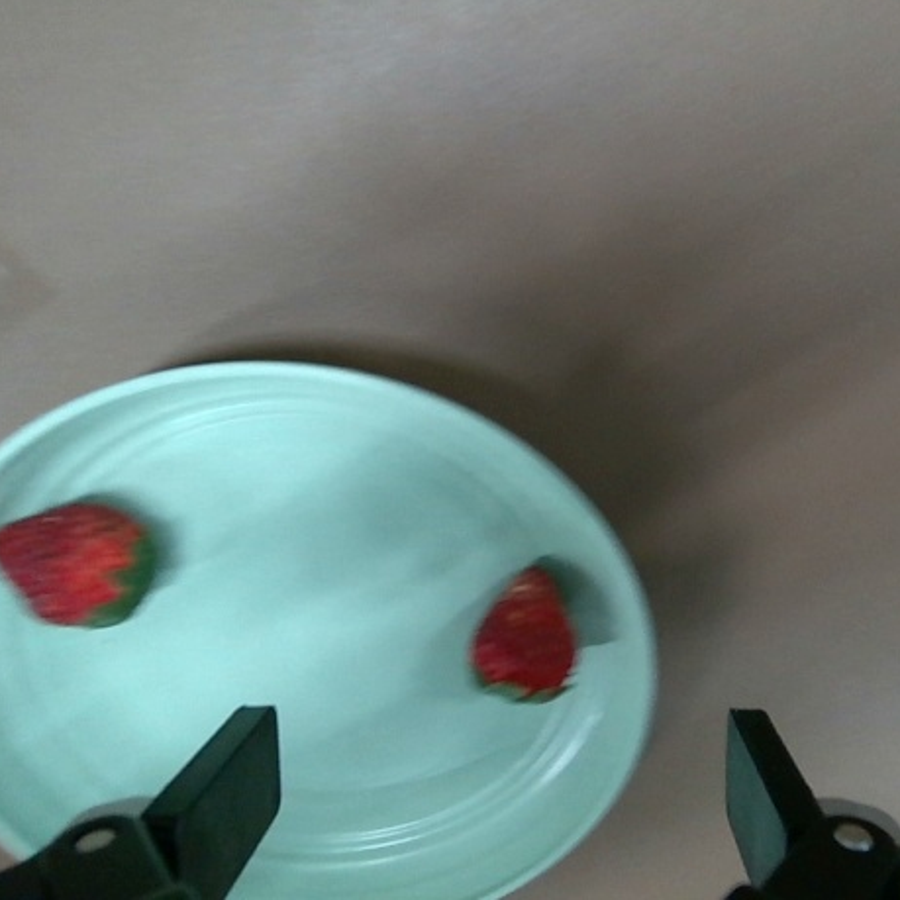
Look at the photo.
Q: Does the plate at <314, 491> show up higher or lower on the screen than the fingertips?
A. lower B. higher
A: B.
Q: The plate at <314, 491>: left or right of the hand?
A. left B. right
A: A.
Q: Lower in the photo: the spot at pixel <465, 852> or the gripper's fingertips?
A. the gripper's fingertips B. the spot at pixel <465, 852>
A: B.
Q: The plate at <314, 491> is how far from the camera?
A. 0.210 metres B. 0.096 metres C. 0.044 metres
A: A.
